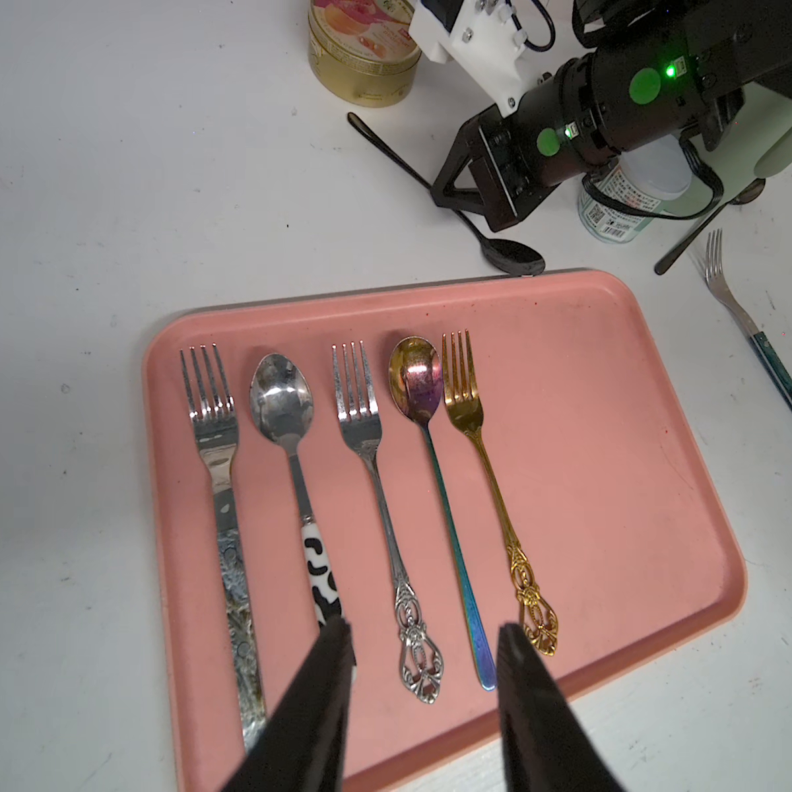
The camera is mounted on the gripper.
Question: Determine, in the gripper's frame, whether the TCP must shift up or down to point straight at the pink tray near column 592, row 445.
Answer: down

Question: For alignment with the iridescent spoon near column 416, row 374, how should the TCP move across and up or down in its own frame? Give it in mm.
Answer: left 8mm and down 39mm

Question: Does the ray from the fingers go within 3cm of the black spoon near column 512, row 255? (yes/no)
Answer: no

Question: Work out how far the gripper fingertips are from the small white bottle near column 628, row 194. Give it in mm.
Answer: approx. 383mm

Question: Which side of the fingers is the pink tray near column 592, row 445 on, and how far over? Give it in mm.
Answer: right 126mm

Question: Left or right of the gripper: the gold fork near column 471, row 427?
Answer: right

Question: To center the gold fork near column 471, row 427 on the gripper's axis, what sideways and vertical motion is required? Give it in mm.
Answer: right 31mm and down 79mm

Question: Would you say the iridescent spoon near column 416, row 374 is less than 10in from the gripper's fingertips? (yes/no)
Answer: yes

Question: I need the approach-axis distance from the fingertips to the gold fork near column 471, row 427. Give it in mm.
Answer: approx. 208mm

